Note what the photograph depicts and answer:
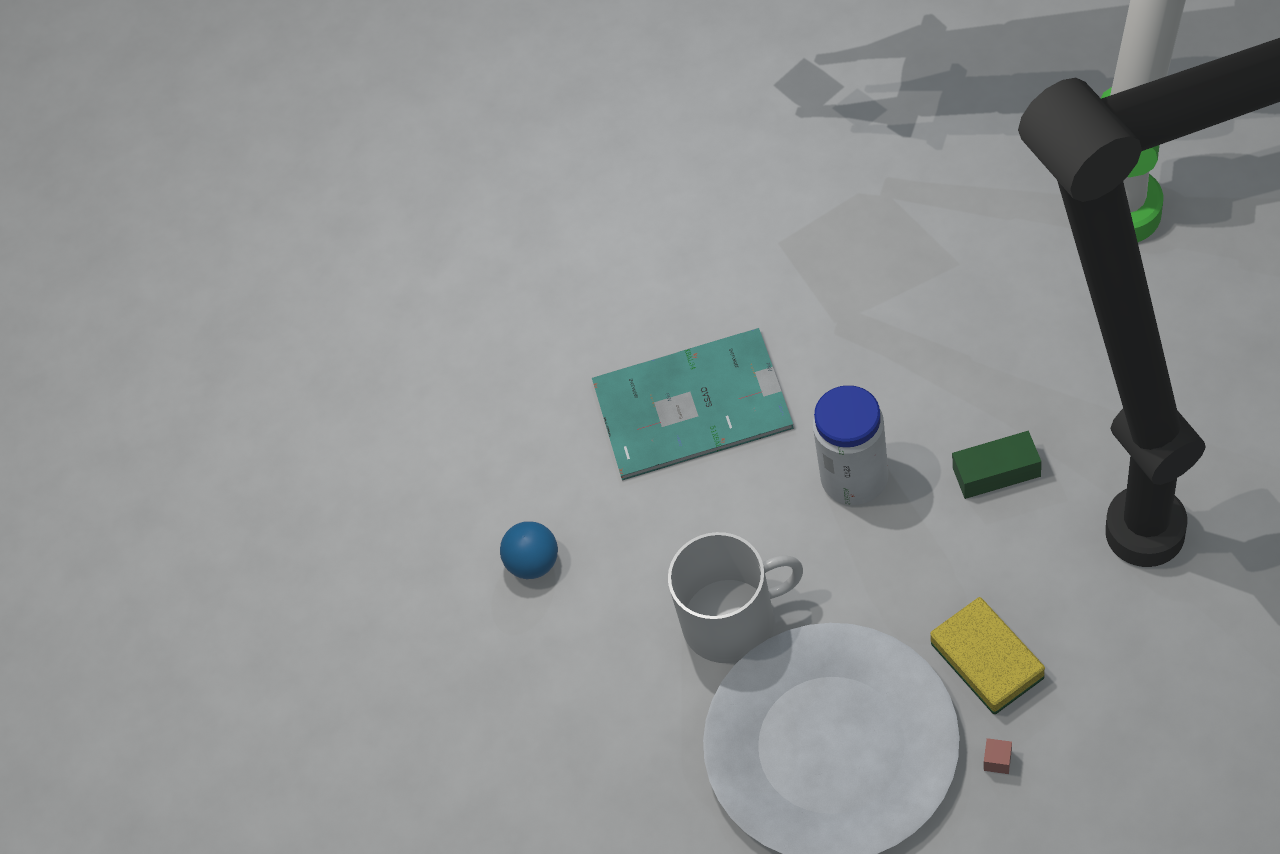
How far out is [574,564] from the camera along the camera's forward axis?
2026mm

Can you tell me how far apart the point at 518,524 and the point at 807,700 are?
1.080 ft

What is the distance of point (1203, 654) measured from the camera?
1.883 meters

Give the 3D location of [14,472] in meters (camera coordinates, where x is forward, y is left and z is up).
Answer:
(2.182, 0.663, -0.048)

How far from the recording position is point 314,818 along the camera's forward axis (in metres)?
1.928

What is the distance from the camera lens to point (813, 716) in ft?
6.244

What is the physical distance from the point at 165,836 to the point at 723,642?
0.558m

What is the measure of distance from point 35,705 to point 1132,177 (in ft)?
3.964

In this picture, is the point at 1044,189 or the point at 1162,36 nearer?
the point at 1162,36

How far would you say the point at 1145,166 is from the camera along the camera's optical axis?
79.28 inches

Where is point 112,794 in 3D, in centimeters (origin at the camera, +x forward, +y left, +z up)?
(197.2, 50.5, -35.2)

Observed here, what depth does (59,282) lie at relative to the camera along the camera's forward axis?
90.81 inches

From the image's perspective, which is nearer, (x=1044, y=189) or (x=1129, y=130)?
(x=1129, y=130)

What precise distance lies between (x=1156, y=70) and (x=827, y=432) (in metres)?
0.454

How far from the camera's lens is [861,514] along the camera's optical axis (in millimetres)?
2008

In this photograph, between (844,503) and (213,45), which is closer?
(844,503)

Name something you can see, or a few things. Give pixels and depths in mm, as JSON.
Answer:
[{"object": "cube", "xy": [997, 756], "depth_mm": 1838}, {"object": "ball", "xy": [528, 550], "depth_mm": 1981}]

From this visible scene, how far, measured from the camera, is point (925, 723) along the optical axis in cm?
187.6
